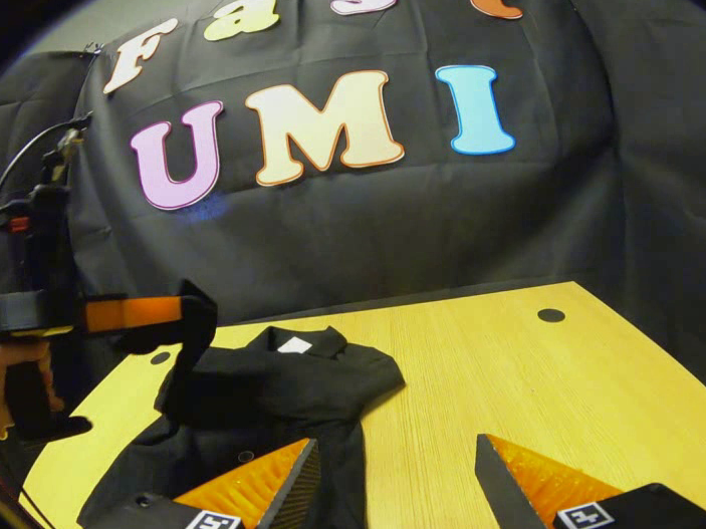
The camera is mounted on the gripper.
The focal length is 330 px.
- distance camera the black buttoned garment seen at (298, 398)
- 35.0 cm
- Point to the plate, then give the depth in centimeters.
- I'd need a view that shows the plate, and this one doesn't.
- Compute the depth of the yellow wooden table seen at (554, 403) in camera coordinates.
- 30.2 cm
